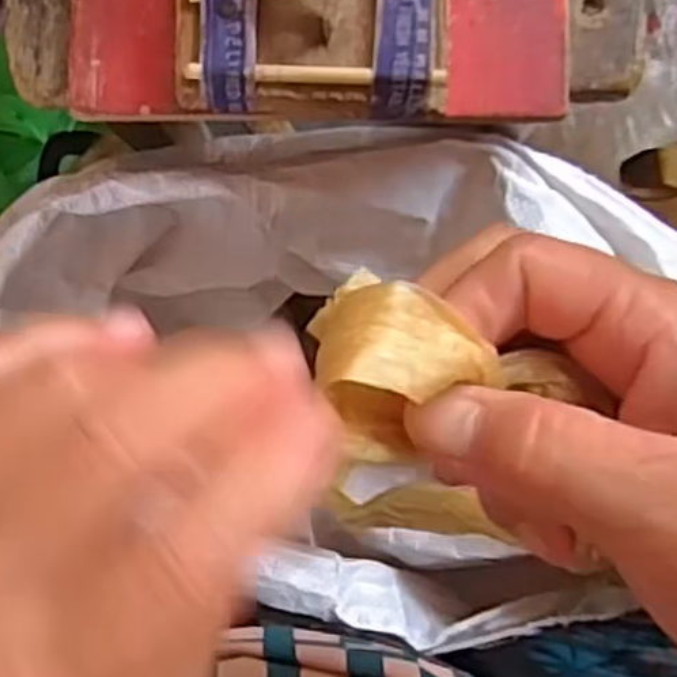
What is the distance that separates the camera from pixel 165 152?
471mm

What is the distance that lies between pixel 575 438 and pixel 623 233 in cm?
26.0

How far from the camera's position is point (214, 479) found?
165 mm

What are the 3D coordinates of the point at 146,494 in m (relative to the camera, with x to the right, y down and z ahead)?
(-0.033, 0.026, 0.158)

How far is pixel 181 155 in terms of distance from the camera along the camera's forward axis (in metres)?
0.472

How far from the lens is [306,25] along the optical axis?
0.294 m

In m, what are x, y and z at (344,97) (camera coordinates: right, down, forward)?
(0.001, -0.078, 0.296)

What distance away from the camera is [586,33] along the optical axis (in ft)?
1.069

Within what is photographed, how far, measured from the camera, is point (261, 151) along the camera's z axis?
1.538ft

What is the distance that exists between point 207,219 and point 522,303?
1.033 ft

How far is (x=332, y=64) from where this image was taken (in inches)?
11.62

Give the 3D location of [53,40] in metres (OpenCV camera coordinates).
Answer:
(-0.104, -0.110, 0.322)

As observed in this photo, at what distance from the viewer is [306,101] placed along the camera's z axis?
0.296 metres

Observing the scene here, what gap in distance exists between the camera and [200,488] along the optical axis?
16.3cm
